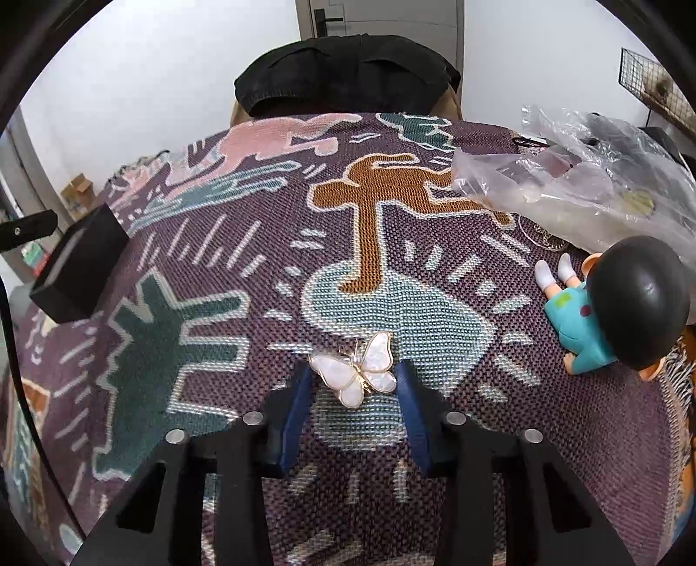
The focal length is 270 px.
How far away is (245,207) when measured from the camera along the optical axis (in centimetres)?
22.8

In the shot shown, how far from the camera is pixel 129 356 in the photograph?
143 mm

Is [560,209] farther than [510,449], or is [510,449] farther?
[560,209]

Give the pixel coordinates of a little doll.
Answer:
[609,304]

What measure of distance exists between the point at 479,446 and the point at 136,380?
7.71 inches

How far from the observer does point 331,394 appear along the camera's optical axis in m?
0.12

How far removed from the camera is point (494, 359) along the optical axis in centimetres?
12.6

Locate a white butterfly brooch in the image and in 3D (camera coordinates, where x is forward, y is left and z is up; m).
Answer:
(354,368), at (0.129, -0.001, -0.034)

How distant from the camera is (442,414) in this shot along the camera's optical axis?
0.08 meters

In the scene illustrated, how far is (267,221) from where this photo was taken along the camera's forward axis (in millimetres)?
209

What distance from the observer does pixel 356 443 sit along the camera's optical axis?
0.360ft

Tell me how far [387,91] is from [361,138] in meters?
0.24

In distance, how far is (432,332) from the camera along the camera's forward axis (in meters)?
0.14

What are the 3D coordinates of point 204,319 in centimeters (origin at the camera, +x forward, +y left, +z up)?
(15.7, 9.7, -1.3)

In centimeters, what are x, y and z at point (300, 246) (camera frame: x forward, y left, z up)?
(18.7, 3.7, 3.8)

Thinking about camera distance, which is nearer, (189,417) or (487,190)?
(189,417)

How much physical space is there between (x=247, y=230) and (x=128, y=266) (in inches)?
5.71

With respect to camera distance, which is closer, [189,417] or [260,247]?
[189,417]

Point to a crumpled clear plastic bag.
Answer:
(578,183)

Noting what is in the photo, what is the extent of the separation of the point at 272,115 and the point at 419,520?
647 mm
